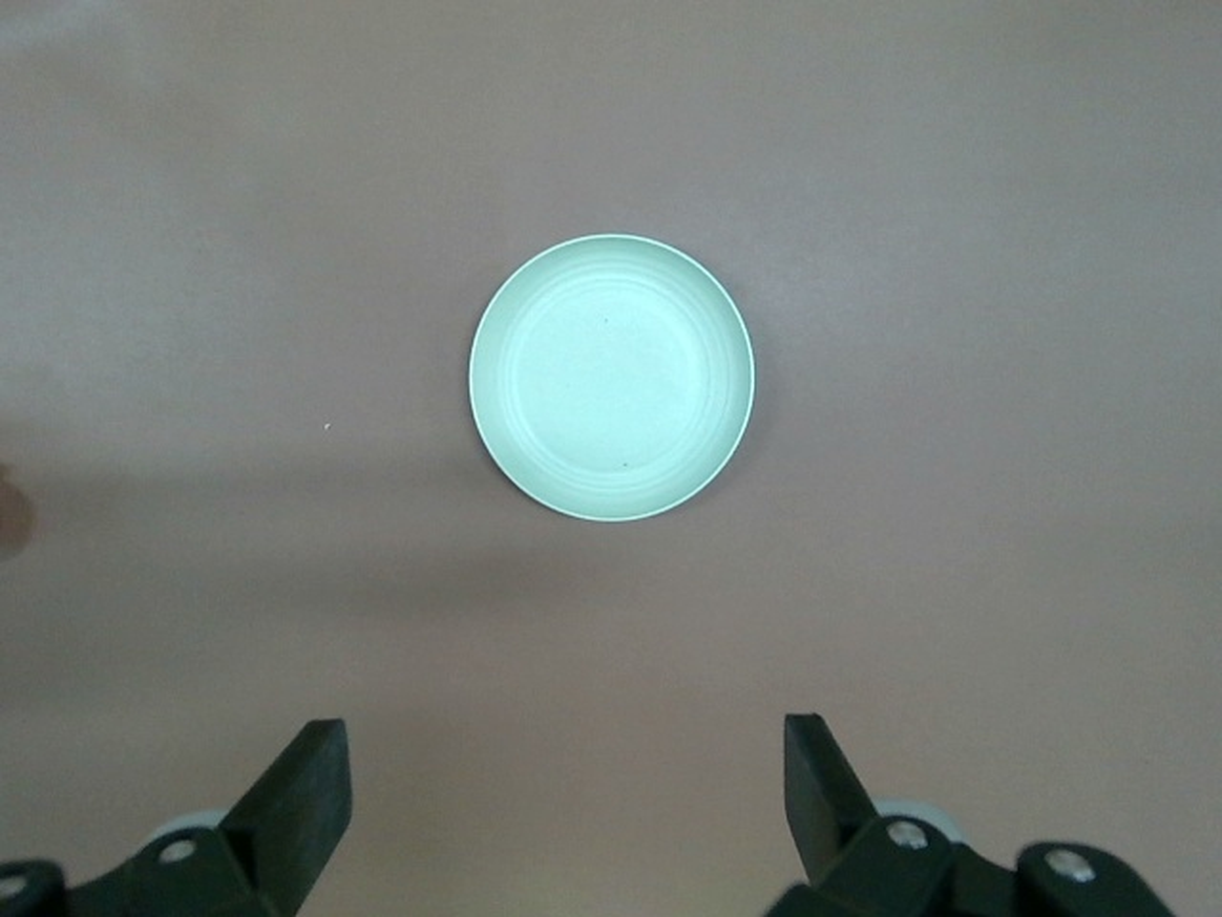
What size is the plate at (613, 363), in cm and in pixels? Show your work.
Actual size ≈ 22.5 cm
Edge pixels: (611, 235), (611, 520)
Size in pixels = 520 - 235 = 285 px
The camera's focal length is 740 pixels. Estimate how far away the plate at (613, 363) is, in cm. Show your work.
Depth = focal length × actual size / size in pixels = 740 × 22.5 / 285 = 58.4 cm
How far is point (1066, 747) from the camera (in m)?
0.645
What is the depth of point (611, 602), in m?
0.629
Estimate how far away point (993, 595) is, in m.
0.626
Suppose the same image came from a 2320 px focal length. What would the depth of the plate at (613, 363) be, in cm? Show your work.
Depth = focal length × actual size / size in pixels = 2320 × 22.5 / 285 = 183.2 cm
